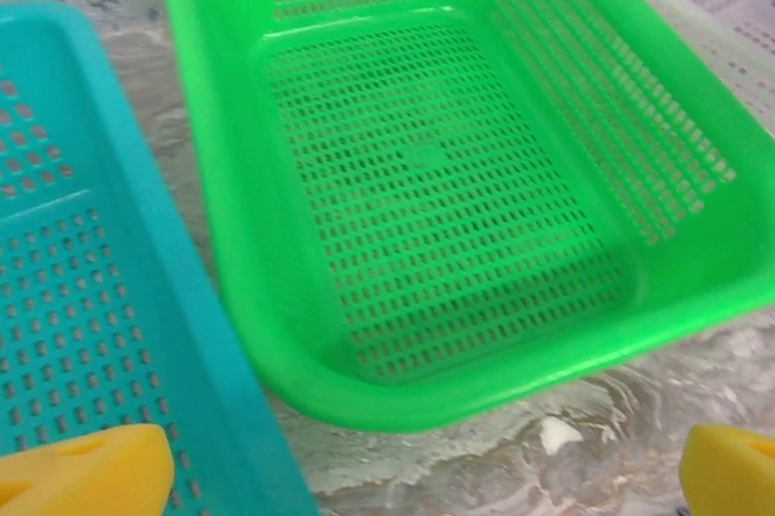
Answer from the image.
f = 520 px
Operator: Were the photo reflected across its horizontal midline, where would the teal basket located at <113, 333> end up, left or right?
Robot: left
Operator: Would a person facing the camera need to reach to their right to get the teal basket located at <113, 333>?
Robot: yes
